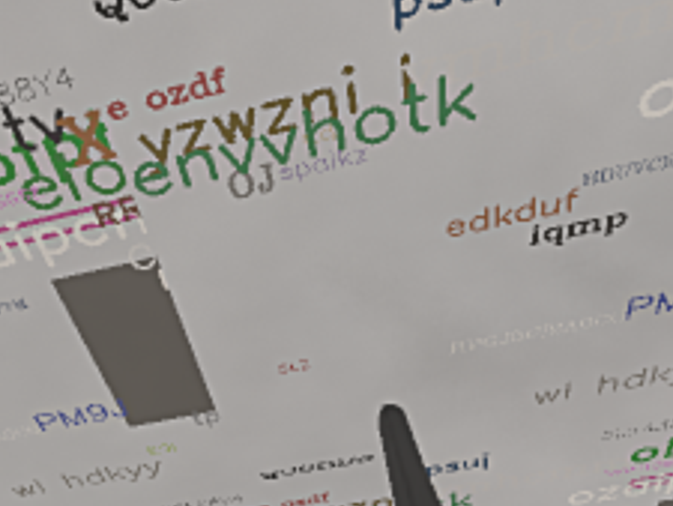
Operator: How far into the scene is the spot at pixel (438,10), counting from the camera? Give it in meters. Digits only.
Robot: 0.20
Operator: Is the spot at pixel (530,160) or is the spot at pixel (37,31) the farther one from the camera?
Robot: spot at pixel (530,160)
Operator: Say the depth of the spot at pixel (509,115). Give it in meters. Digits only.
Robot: 0.23
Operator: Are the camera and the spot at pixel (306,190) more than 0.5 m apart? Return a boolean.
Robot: False
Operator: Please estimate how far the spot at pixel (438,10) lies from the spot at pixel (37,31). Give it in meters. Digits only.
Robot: 0.09
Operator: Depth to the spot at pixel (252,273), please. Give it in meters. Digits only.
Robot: 0.25
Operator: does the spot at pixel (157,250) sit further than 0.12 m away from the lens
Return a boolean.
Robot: True
